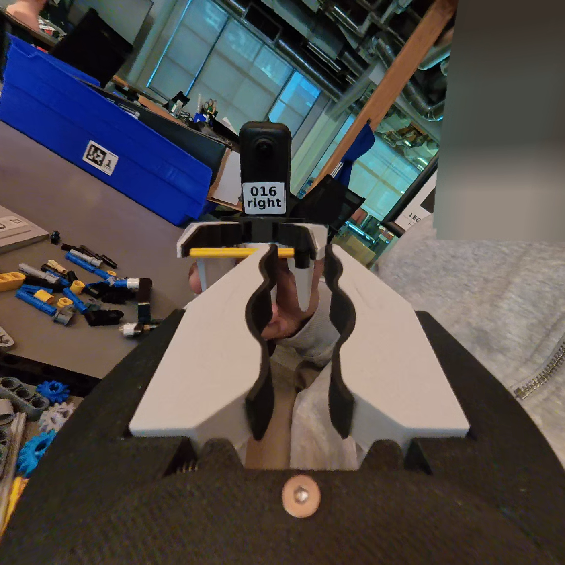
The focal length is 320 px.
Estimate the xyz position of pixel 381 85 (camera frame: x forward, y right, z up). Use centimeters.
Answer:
(261.0, 84.2, 164.8)

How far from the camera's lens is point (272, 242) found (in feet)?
0.864

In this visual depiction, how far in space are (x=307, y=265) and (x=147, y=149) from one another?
1.226 ft

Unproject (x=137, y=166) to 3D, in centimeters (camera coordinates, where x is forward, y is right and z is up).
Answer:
(46.8, -20.0, 16.4)

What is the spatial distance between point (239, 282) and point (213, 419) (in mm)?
49

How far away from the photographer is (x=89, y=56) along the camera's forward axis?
6.719 feet

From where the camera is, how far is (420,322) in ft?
0.286

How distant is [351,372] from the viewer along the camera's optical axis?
75 millimetres

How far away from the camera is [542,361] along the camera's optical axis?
0.574 feet

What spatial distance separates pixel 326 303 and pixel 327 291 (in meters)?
0.016

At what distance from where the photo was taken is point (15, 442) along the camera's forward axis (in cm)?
14.2

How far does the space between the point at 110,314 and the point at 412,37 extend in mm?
3204

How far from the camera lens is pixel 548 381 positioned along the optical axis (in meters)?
0.167

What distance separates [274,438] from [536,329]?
7.36 inches

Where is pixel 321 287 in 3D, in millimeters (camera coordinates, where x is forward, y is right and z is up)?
(346, 44, -5)

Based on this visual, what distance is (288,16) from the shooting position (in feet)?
14.260

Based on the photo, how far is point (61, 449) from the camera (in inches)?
2.54
